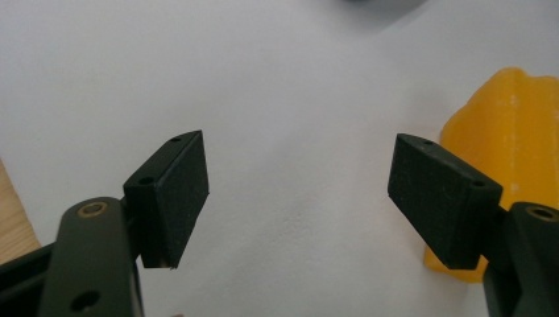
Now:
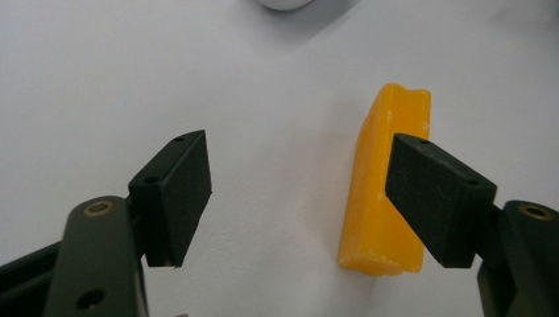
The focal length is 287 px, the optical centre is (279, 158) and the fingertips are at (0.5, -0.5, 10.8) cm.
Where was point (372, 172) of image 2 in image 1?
[493, 160]
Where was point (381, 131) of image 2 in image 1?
[504, 116]
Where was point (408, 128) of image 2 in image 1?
[534, 116]
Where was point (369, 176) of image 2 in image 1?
[490, 165]
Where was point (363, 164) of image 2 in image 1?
[467, 155]
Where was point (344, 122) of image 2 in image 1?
[426, 114]
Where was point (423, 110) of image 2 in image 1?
[553, 98]
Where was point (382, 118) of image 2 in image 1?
[504, 102]
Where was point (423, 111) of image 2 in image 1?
[553, 99]
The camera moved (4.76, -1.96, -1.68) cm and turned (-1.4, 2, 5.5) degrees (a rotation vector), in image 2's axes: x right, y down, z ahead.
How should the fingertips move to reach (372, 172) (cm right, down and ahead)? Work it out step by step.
In image 1: (493, 160)
Lens distortion: small
With the camera's turn undone = (493, 160) rotated by (1.4, -2, -5.5) degrees = (477, 133)
Shift in x = 477 − 372 = 105 px
Pixels from centre = 477 − 279 = 198 px
Depth = (focal length × move right − pixels from centre × move ahead) / shift = (287 × 4.76 − 198 × (-1.68)) / 105 = (1366.12 − (-332.64)) / 105 = 1698.76 / 105 = 16.2 cm
Right of the camera = (x − centre x) × depth / focal length = (372 − 279) × 16.2 / 287 = 5.2 cm
Down from the camera = (y − centre y) × depth / focal length = (172 − 158) × 16.2 / 287 = 0.8 cm
From the fingertips = (right, down, depth) − fingertips = (5.2, 0.8, 16.2) − (0.5, -0.5, 10.8) = (4.7, 1.3, 5.4) cm
Between the fingers? no
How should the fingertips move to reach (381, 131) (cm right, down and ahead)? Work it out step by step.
In image 1: (504, 116)
Lens distortion: small
With the camera's turn undone = (504, 116) rotated by (1.4, -2, -5.5) degrees = (484, 90)
Shift in x = 484 − 381 = 103 px
Pixels from centre = 484 − 279 = 205 px
Depth = (focal length × move right − pixels from centre × move ahead) / shift = (287 × 4.76 − 205 × (-1.68)) / 103 = (1366.12 − (-344.4)) / 103 = 1710.52 / 103 = 16.6 cm
Right of the camera = (x − centre x) × depth / focal length = (381 − 279) × 16.6 / 287 = 5.9 cm
Down from the camera = (y − centre y) × depth / focal length = (131 − 158) × 16.6 / 287 = -1.6 cm
From the fingertips = (right, down, depth) − fingertips = (5.9, -1.6, 16.6) − (0.5, -0.5, 10.8) = (5.4, -1.1, 5.8) cm
Between the fingers? no
